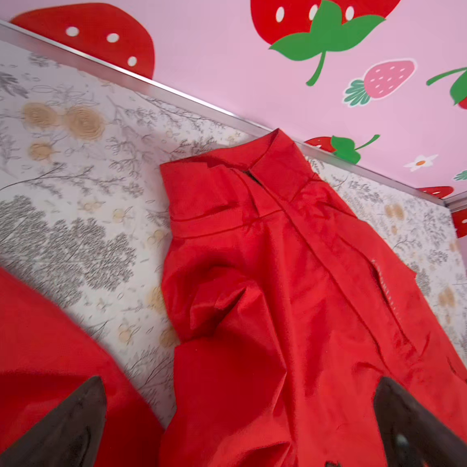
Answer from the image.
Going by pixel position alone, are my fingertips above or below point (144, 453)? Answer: Above.
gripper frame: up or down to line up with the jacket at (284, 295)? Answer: Down.
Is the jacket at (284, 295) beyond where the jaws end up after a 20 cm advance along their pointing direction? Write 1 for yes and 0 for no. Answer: 0
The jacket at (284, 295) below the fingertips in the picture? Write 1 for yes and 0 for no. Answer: 0.
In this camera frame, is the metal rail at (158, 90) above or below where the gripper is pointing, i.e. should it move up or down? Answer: Up.
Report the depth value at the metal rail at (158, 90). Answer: 35.9 cm.
